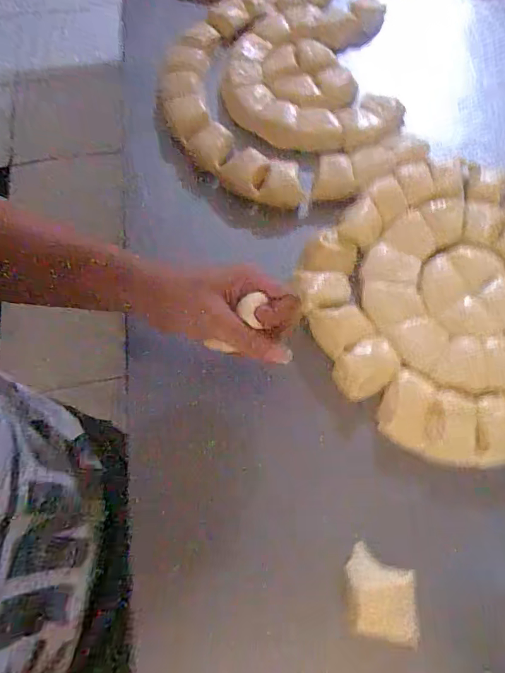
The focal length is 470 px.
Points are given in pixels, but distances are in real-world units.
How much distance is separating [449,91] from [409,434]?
62.6 centimetres

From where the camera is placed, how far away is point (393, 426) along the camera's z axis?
0.374 meters

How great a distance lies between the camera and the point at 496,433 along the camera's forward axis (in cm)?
35.2

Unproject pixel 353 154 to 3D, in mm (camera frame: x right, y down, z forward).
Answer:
(103, -186, 457)

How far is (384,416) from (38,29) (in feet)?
1.993

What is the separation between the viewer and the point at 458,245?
410 millimetres

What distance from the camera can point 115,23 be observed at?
1.849ft

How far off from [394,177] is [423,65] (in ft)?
1.263

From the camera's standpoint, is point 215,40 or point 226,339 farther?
point 215,40

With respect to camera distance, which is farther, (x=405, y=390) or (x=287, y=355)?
(x=405, y=390)

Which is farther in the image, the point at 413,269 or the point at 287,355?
the point at 413,269

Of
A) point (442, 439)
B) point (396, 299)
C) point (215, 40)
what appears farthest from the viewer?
point (215, 40)

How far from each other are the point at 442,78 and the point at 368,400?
59.6cm

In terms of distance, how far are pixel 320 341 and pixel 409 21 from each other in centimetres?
52.1

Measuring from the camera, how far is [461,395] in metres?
0.367

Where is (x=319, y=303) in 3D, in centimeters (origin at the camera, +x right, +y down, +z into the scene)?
(5.8, -2.8, 39.6)

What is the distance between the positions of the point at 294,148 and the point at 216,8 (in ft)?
0.746

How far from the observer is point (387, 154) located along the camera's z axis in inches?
17.61

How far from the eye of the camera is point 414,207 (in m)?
0.426

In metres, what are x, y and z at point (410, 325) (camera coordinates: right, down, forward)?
(0.136, -0.010, 0.394)

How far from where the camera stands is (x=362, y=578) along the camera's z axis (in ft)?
1.100

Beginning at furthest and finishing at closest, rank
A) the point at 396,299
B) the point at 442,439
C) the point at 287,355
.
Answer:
the point at 396,299, the point at 442,439, the point at 287,355

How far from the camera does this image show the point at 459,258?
407 mm
